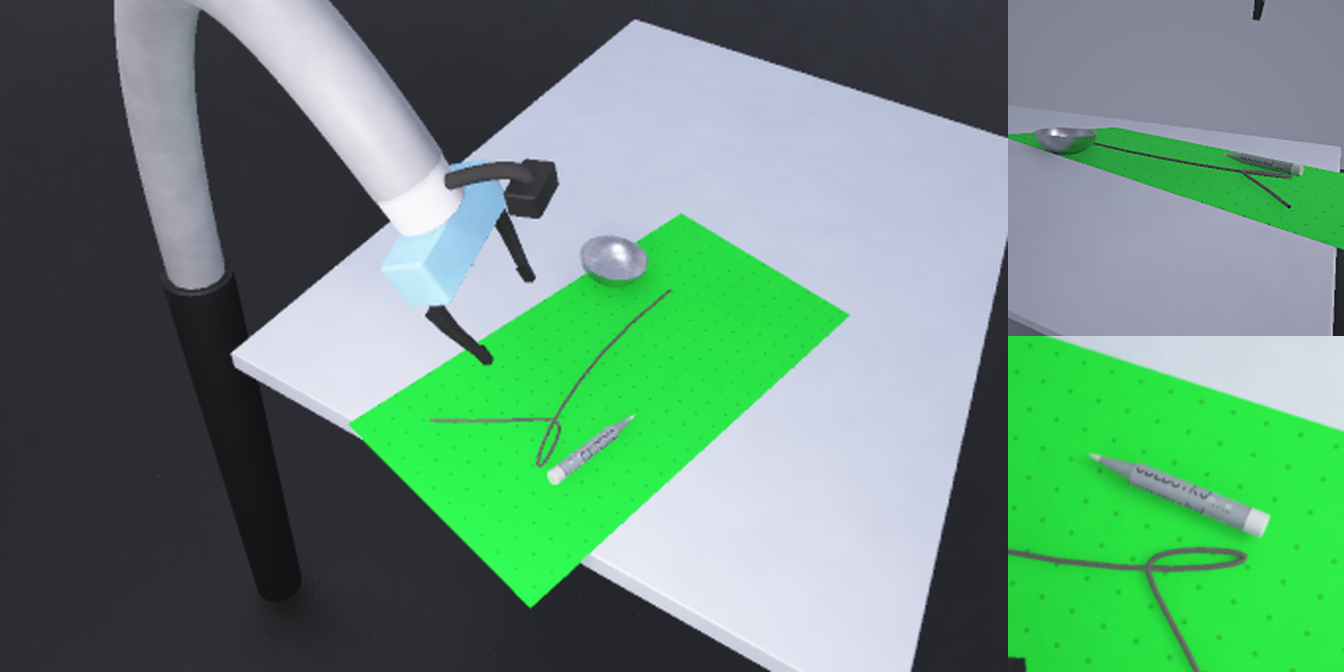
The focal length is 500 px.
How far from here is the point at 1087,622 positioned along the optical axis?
34.8 cm

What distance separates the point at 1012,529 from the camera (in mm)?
373

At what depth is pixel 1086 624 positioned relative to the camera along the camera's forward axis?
13.71 inches

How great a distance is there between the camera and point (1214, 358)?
381 mm

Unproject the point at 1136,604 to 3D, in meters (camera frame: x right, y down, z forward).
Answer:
(-0.028, 0.070, 0.347)

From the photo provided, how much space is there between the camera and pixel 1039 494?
37.6 centimetres

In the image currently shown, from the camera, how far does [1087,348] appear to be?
0.400 meters

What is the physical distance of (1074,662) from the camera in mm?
343

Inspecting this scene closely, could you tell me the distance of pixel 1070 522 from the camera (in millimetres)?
367

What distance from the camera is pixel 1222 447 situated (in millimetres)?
364
